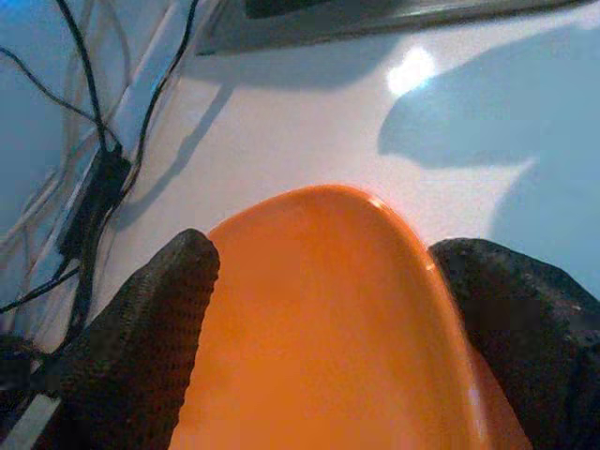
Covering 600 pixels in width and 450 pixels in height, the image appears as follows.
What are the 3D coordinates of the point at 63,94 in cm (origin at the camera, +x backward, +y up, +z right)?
(-42.7, 15.2, -27.2)

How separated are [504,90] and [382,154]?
52 millimetres

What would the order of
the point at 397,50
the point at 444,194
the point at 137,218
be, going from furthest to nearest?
the point at 137,218
the point at 397,50
the point at 444,194

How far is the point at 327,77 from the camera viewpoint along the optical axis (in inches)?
8.61

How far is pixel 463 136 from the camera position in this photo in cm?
14.2

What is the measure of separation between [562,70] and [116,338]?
0.491 feet

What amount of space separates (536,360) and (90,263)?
1.413 ft

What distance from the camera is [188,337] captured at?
0.276 feet

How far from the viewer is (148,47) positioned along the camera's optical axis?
0.46 meters

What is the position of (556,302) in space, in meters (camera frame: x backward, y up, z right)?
(-0.063, -0.012, 0.042)

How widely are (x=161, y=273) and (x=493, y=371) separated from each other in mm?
71

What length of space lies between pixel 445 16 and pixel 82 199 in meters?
0.42

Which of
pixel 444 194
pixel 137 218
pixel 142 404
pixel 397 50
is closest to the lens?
pixel 142 404

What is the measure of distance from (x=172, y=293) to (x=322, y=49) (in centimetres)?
20.3

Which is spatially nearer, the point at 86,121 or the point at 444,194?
the point at 444,194

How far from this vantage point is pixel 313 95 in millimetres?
223

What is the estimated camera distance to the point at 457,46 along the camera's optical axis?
0.16 metres

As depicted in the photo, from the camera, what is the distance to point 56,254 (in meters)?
0.48

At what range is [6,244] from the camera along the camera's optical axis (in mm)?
458

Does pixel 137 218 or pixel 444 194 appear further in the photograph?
pixel 137 218

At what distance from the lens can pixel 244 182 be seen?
9.76 inches

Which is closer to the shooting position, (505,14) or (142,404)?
(142,404)

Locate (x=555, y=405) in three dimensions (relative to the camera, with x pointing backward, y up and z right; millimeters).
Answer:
(-62, -29, 41)
